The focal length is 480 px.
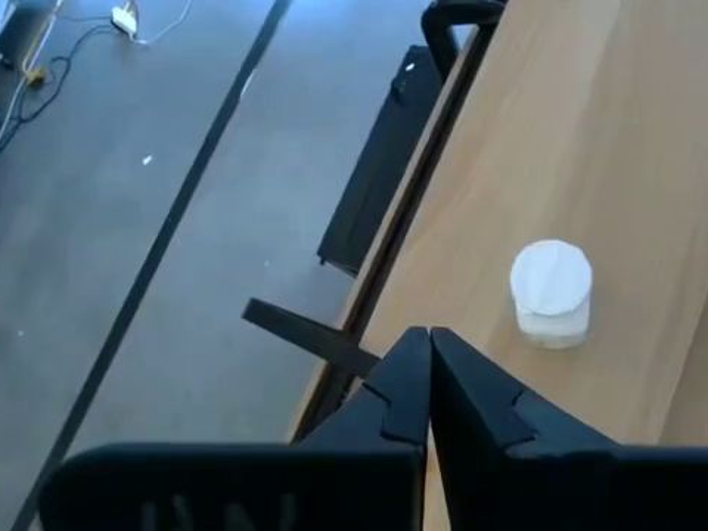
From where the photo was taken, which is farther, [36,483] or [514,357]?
[36,483]

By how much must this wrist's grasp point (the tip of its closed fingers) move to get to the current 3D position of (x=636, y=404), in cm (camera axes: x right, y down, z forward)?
(14.6, 6.1, 15.5)

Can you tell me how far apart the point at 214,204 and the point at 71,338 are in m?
0.71

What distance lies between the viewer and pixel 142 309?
1618 mm

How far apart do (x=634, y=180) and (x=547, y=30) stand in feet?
0.50

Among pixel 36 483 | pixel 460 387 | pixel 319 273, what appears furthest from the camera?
pixel 36 483

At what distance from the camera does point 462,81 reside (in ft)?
1.32

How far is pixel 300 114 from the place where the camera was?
5.170 feet

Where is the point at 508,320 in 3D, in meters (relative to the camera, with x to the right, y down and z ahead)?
(0.104, 0.037, 0.313)

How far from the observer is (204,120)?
1.76 meters

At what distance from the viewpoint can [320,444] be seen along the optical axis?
57 millimetres

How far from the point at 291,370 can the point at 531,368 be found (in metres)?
1.08

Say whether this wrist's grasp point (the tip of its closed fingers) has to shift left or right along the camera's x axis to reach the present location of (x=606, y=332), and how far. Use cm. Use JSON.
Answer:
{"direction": "right", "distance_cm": 13.8}

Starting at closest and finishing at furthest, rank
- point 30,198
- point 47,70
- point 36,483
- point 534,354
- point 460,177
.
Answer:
point 534,354 < point 460,177 < point 36,483 < point 30,198 < point 47,70

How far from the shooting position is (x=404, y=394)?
71 millimetres

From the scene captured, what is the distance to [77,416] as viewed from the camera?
5.314 ft

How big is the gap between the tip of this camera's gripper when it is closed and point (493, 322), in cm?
22.3

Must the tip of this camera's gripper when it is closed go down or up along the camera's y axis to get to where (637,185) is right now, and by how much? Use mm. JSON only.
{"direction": "up", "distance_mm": 73}

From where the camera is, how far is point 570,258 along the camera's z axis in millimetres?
224

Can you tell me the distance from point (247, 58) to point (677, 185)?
1.74 meters

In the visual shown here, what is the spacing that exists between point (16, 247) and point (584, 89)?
2285 mm

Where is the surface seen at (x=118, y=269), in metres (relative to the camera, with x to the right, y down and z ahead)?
(-0.821, 0.013, 1.725)

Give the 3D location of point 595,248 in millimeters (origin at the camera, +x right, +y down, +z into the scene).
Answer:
(157, -11, 300)

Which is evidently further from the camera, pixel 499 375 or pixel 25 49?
pixel 25 49

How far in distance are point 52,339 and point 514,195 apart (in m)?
1.89

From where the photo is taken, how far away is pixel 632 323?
275 millimetres

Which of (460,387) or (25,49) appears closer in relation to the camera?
(460,387)
